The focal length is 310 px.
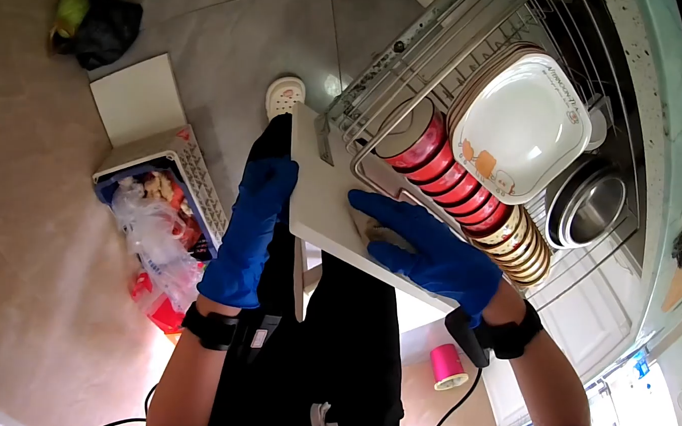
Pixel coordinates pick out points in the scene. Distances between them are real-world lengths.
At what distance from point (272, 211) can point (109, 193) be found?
0.781 metres

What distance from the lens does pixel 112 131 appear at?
0.818 metres

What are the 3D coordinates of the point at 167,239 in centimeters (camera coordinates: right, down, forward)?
(-52.0, 7.1, 83.2)

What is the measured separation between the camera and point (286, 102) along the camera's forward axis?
0.803 m

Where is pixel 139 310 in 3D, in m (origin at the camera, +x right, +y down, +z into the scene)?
(-0.670, 0.312, 0.840)

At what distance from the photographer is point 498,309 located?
0.233m

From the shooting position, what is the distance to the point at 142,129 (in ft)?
2.604

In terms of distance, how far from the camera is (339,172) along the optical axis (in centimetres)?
36.7

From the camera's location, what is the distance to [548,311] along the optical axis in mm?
1273

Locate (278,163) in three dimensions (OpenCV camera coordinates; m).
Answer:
(-0.065, -0.053, 0.320)

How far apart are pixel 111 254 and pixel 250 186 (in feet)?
2.568

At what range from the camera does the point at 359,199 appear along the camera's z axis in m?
0.315

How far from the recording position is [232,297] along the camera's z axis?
0.257 m

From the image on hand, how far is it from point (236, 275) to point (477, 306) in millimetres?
209

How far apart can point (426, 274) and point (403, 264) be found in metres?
0.022

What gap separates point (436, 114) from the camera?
1.257 feet

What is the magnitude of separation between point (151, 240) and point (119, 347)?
1.135ft

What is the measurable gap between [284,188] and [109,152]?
86.3cm
